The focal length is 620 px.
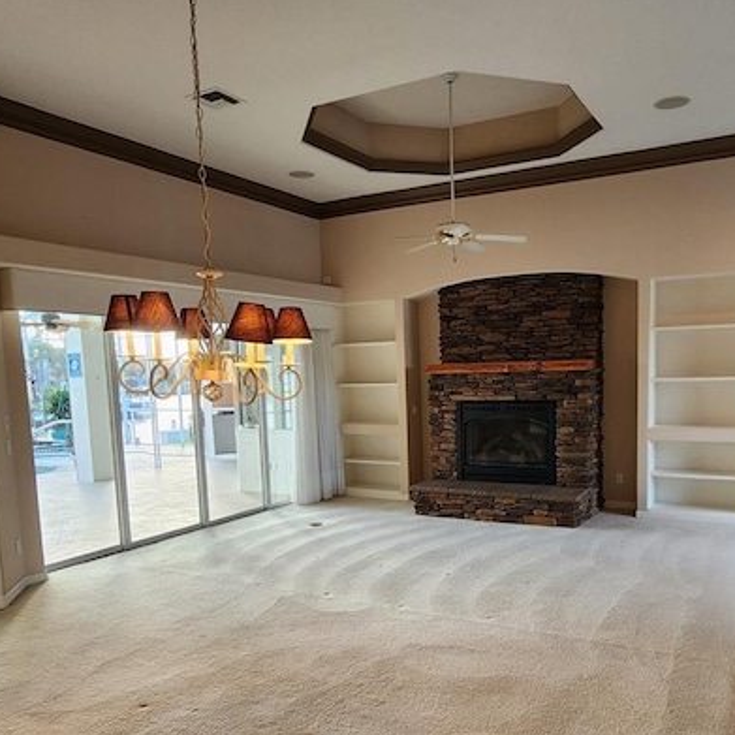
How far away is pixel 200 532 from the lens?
642 centimetres

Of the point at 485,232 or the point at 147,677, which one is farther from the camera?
the point at 485,232

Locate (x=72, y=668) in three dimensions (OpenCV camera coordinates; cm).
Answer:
(-158, 165, 348)

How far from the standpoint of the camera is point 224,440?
31.1 ft

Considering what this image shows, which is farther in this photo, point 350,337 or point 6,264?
point 350,337

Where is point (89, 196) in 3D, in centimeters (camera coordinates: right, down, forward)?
(-225, -137, 576)

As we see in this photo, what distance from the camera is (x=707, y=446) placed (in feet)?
19.7

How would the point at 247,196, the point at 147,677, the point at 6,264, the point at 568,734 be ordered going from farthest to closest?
the point at 247,196 > the point at 6,264 > the point at 147,677 > the point at 568,734

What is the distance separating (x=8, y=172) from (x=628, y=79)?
4584 millimetres

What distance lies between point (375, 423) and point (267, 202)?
9.30ft

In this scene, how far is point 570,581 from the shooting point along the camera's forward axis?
4236 millimetres

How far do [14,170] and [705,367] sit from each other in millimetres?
6238

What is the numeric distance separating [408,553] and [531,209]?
149 inches

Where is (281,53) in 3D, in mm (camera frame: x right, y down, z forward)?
(-508, -1968, 4368)

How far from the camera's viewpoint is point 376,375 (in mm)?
8086

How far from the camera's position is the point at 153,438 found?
6853 mm

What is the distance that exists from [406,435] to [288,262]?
2.45 metres

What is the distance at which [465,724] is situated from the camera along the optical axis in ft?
8.44

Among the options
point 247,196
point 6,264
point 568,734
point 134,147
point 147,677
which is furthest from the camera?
point 247,196

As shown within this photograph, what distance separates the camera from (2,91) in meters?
5.02

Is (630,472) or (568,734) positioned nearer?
(568,734)

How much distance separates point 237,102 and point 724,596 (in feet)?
16.4

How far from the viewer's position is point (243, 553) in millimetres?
5532
